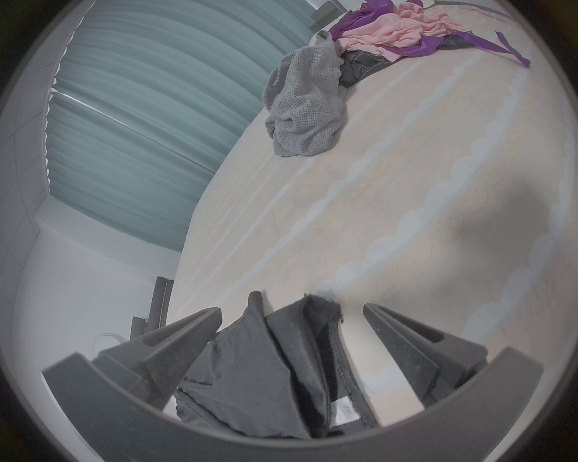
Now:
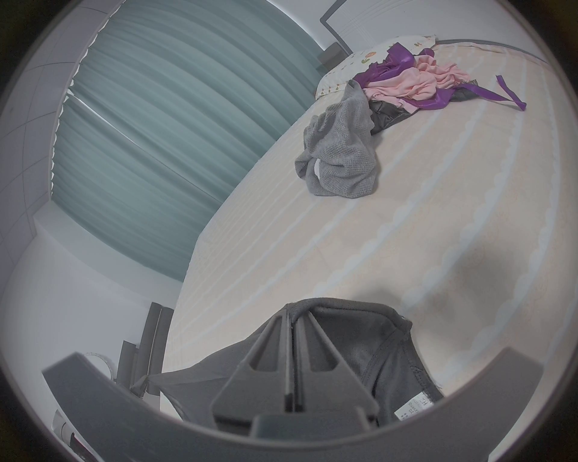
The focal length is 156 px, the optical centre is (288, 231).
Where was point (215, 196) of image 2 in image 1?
[209, 167]
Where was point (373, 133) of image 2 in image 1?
[347, 84]
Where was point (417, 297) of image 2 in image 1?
[357, 273]
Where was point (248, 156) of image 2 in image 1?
[241, 124]
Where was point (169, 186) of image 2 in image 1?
[162, 161]
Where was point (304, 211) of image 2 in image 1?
[270, 174]
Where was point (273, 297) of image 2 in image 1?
[235, 263]
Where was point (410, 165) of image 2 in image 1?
[378, 114]
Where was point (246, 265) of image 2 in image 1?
[221, 233]
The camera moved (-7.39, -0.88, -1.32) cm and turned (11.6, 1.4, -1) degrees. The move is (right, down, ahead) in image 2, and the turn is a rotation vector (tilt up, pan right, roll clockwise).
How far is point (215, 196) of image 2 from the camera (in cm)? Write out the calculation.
In image 1: (209, 167)
Lens distortion: too large to triangulate
Depth ≈ 148.2 cm
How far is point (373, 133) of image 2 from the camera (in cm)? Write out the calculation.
In image 1: (347, 84)
Lens distortion: too large to triangulate
Depth ≈ 26.9 cm
